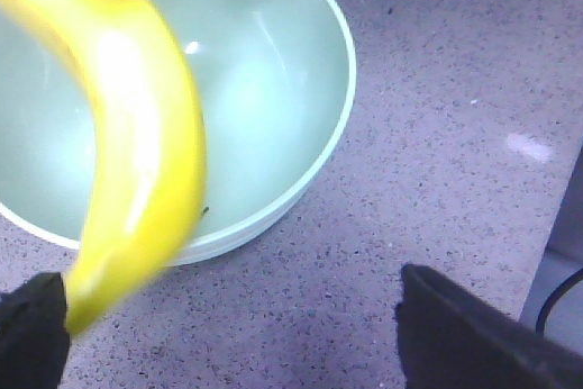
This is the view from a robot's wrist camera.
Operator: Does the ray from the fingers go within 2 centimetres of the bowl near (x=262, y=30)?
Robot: No
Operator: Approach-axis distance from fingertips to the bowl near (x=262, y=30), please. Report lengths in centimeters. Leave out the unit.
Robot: 24.7
